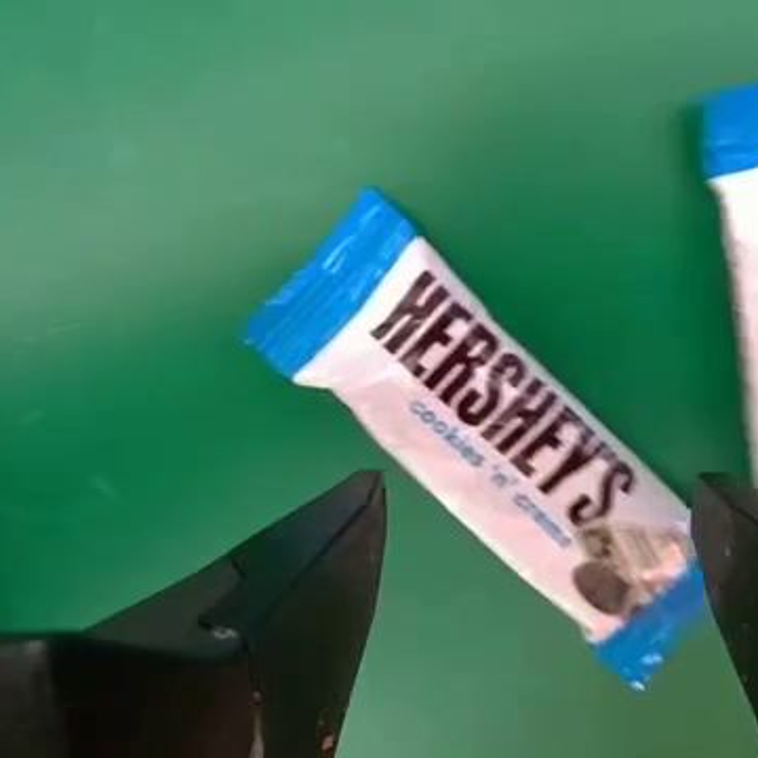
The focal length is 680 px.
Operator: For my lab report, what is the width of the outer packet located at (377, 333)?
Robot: around 2.9 centimetres
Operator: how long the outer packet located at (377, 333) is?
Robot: around 9.3 centimetres
